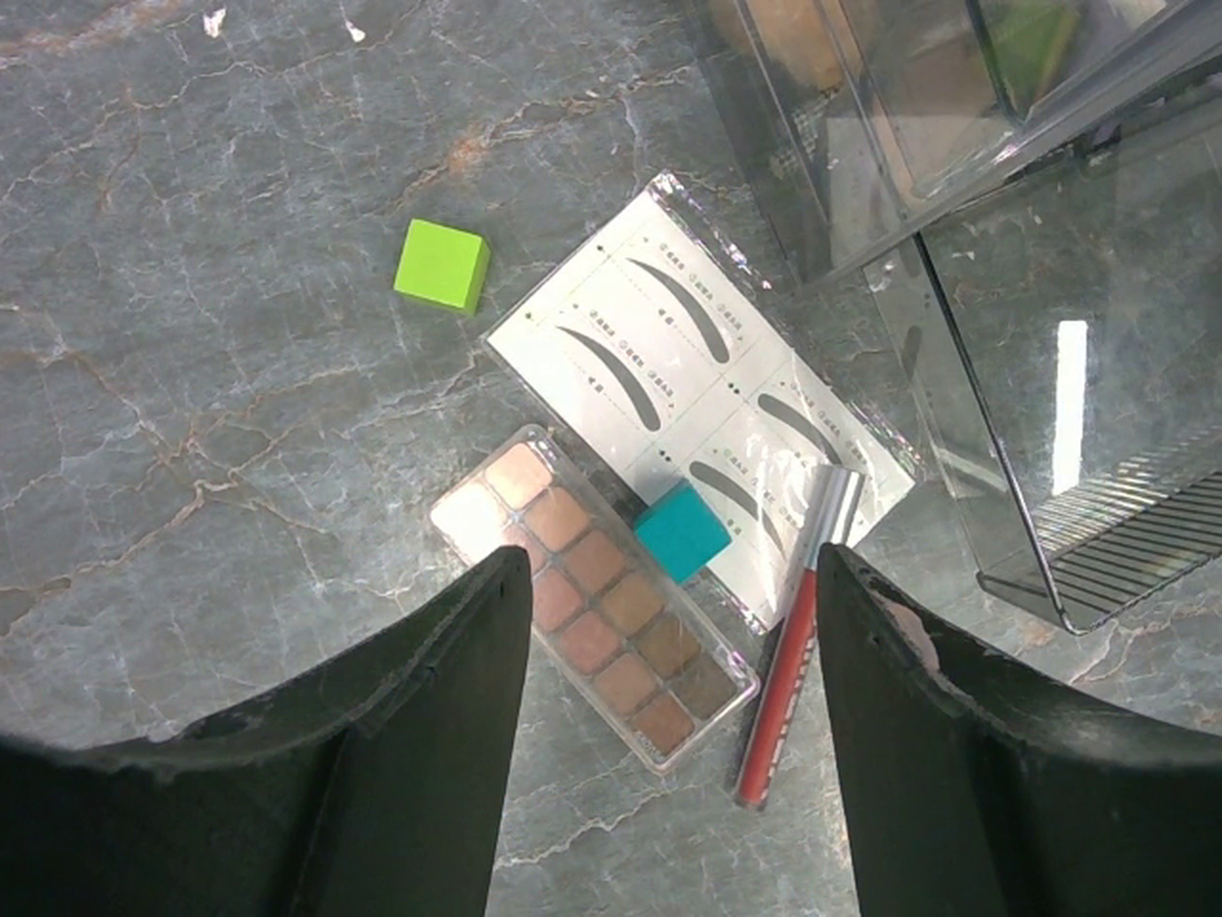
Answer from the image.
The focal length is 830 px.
From the camera's view, does putting your hand on the right side of the red pencil at x=839, y=482 and pushing move the red pencil at x=839, y=482 toward the green cube at x=445, y=253? Answer: yes
A robot computes the horizontal offset from the red pencil at x=839, y=482 to the green cube at x=445, y=253 in image pixels, with x increasing rightward. Is that offset positive or negative? Answer: negative
If you rotated this photo by 180 degrees, would the green cube at x=445, y=253 be the higher of the two, compared with the red pencil at x=839, y=482? Answer: no
